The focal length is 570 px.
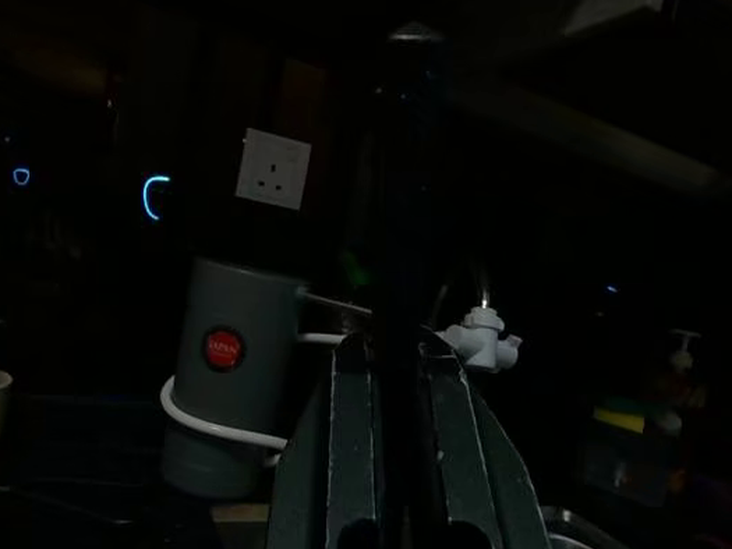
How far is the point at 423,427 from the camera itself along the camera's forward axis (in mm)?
78

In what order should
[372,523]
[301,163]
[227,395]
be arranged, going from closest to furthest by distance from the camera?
1. [372,523]
2. [227,395]
3. [301,163]

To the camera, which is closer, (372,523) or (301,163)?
(372,523)

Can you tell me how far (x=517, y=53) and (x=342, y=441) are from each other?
57.0 cm

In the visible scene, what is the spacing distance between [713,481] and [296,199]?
73.8 cm

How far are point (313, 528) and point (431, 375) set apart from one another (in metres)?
0.027

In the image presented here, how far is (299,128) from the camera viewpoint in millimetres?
690

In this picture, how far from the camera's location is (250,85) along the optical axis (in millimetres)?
664

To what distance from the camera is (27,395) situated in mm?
603

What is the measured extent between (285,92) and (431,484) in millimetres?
664

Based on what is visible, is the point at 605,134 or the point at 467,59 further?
the point at 605,134

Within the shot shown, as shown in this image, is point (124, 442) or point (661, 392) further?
point (661, 392)

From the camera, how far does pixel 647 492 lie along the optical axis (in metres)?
0.871

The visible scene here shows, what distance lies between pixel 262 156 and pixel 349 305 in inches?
8.53

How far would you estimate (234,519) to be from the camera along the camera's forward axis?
1.901 feet

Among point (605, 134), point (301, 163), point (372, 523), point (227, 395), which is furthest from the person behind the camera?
point (605, 134)

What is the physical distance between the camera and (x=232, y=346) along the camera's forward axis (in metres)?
0.564

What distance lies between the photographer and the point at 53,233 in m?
0.603

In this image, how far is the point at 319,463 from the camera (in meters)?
0.073

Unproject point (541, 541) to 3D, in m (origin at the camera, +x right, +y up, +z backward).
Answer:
(0.020, -0.031, -0.067)

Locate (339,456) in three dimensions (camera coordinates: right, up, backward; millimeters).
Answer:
(-4, -23, -72)

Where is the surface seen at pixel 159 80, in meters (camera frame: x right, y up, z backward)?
(-0.231, 0.217, -0.627)

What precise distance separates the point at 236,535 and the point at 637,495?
630mm
